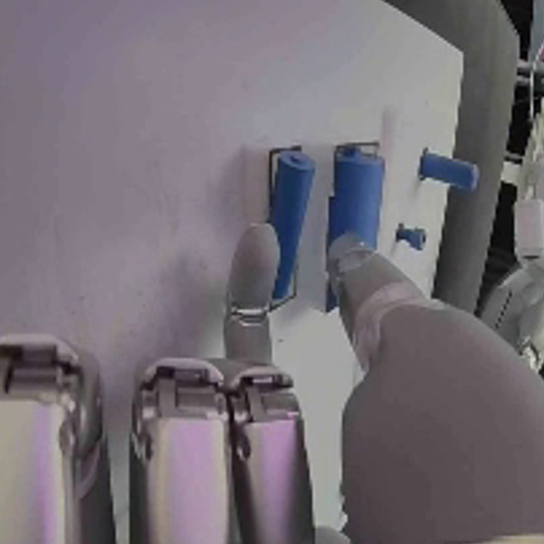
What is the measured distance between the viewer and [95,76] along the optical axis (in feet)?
0.317

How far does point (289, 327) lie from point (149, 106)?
0.391ft

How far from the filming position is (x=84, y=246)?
0.348ft

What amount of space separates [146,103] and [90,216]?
0.034 m

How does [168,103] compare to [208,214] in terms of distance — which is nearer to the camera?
[168,103]

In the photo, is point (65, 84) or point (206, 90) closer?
point (65, 84)

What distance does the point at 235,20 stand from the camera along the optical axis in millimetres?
127

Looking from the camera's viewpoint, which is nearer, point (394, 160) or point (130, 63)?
point (130, 63)

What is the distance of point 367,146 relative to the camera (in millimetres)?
175

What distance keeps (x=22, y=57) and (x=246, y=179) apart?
0.091 metres

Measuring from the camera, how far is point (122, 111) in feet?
0.346

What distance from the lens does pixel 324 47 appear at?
16.6 centimetres

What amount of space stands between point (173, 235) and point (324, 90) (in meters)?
0.097

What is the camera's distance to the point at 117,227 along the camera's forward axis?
11.3 cm

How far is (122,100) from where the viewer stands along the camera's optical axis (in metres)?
0.105

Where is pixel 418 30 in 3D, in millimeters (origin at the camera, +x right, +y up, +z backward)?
(103, 144, -232)

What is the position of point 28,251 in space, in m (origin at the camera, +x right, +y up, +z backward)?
(-0.070, 0.006, -0.092)
